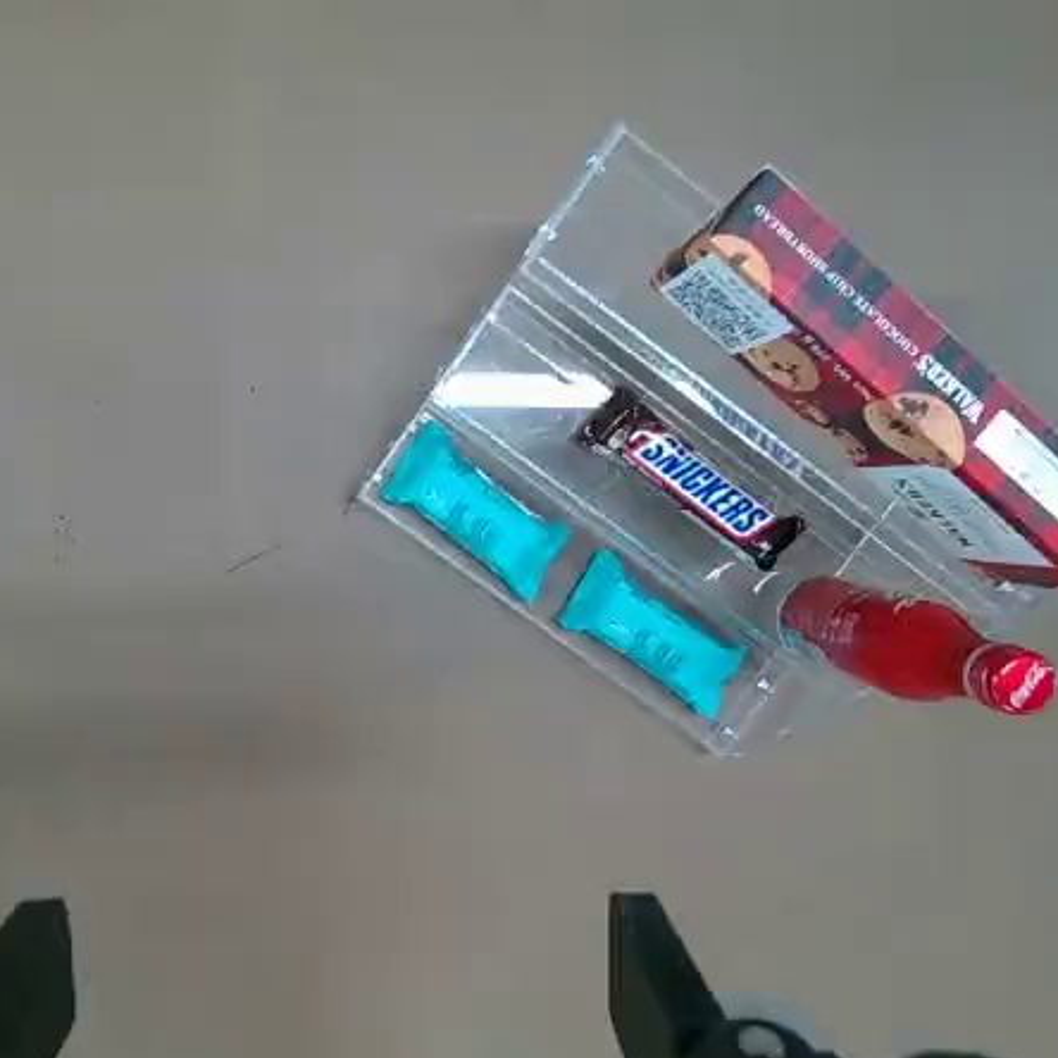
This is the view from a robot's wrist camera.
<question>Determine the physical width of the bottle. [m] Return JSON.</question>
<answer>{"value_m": 0.047}</answer>
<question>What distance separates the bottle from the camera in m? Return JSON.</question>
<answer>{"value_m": 0.436}</answer>
